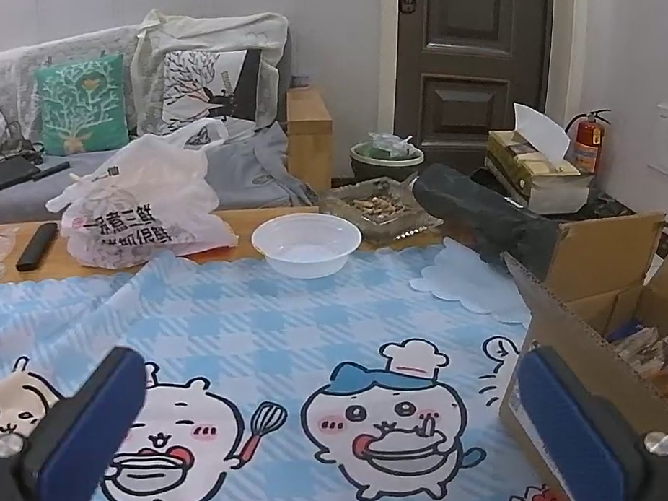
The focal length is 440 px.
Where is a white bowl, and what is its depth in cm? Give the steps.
Position in the image: (301, 245)
Edge pixels: (252, 245), (358, 245)
Size in the image = 358 - 252 = 106 px
True size ≈ 13.7 cm
Depth = focal length · true size / size in the image = 440 · 13.7 / 106 = 56.9 cm
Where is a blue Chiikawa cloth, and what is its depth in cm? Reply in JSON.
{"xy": [317, 492], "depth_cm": 27.9}
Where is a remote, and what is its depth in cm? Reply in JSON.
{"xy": [32, 255], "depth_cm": 56.4}
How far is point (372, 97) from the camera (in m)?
1.876
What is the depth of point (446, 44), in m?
2.020
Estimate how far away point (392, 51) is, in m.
1.799
